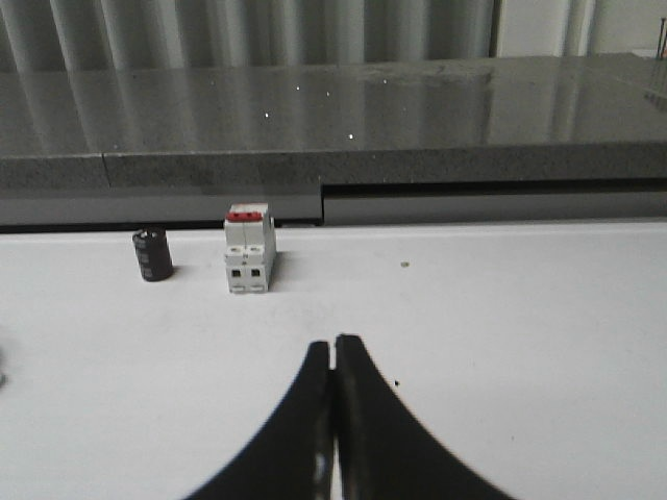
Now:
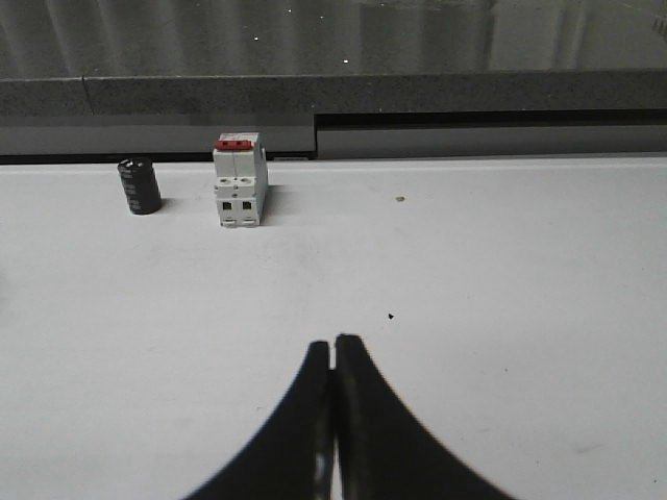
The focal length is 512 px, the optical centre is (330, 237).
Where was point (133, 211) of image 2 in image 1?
[145, 279]
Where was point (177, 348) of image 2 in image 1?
[185, 418]
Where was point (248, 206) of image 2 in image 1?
[257, 274]
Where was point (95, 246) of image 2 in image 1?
[107, 314]
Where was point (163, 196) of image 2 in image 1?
[174, 263]
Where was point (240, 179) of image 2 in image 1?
[249, 248]
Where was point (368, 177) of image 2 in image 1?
[373, 244]
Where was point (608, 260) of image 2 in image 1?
[612, 327]
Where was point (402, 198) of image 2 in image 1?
[407, 264]
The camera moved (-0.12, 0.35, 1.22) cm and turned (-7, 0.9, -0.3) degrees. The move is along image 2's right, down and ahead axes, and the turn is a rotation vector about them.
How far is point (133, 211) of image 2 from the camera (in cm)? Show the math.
In image 1: (145, 279)
Lens distortion: small
With the camera's turn undone = (145, 279) rotated by (7, -0.9, 0.3) degrees = (136, 215)
Parallax in y = 215 - 211 = 4 px, too small to triangulate
Estimated depth ≈ 47.6 cm
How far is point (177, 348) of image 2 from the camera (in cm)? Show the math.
In image 1: (185, 418)
Lens distortion: small
With the camera's turn undone = (185, 418) rotated by (7, -0.9, 0.3) degrees = (181, 350)
Parallax in x = 181 - 177 = 4 px, too small to triangulate
Estimated depth ≈ 33.6 cm
